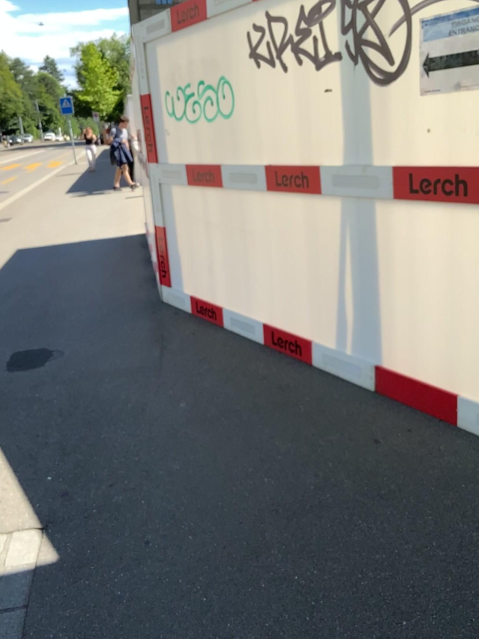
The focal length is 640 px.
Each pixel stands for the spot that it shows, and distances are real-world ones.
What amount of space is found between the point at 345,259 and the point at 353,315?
0.29 m

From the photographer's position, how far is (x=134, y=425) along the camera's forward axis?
10.2 ft

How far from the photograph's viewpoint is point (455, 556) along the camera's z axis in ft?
6.76

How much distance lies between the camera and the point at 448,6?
238cm

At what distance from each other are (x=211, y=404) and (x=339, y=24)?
192 cm

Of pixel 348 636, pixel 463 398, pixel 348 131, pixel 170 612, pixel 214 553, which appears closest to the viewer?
pixel 348 636

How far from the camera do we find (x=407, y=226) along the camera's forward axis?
2.86 meters

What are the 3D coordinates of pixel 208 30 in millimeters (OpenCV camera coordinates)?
(-185, -1739, 3794)

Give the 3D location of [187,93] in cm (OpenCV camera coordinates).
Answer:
(-34, -150, 420)

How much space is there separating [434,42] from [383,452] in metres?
1.65

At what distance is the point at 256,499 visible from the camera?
2.45m

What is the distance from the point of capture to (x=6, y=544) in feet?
7.65

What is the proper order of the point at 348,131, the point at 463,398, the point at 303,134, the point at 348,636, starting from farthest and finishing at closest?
the point at 303,134 → the point at 348,131 → the point at 463,398 → the point at 348,636

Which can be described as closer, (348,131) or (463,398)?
(463,398)

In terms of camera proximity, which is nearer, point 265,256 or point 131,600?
point 131,600

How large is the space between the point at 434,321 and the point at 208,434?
3.74ft

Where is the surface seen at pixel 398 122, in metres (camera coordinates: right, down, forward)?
(0.68, -0.84, 2.71)

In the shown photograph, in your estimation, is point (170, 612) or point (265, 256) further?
point (265, 256)

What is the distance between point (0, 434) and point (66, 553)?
1.10 m

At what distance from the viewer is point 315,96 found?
3.14 meters

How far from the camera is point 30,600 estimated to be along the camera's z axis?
2047 millimetres

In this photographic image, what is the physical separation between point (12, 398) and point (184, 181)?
1.95m

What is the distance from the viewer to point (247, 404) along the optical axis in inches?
128
